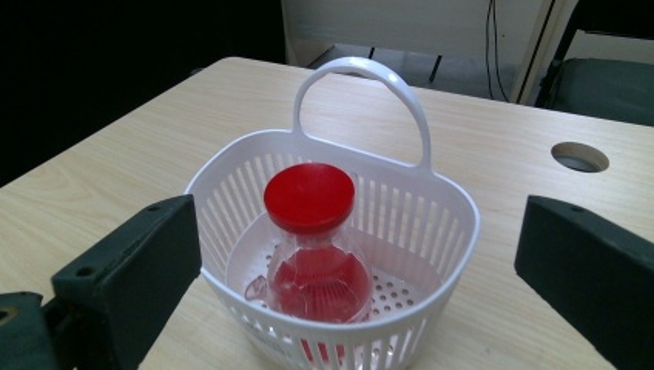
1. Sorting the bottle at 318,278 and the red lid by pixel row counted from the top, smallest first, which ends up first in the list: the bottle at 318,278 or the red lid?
the red lid
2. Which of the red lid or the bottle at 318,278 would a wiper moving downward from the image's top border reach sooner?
the red lid
